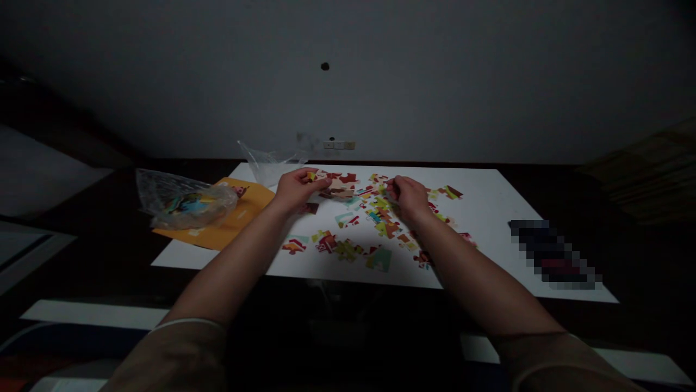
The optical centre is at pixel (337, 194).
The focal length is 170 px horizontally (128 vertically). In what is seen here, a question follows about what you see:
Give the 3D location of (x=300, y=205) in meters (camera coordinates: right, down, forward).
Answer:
(-0.072, 0.029, 0.326)

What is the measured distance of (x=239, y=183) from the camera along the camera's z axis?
0.46 metres

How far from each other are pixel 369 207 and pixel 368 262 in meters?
0.17

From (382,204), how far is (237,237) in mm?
349

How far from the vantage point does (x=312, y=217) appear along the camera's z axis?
438mm

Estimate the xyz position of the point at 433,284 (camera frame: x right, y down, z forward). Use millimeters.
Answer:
(183, 228, 318)

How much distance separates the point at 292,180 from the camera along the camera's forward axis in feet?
1.09

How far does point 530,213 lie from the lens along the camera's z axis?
42.1cm

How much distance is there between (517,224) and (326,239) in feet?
1.46

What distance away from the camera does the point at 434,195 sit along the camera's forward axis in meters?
0.48

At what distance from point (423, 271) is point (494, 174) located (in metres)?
0.47

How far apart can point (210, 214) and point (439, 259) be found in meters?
0.48

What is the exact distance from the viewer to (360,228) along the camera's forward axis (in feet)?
1.34

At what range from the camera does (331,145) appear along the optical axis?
1.35 metres

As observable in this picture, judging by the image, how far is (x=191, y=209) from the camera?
13.91 inches

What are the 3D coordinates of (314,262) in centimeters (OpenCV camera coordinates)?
(-4.8, 19.1, 35.6)

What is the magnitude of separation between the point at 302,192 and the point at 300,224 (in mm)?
145

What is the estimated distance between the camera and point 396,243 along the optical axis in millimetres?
378
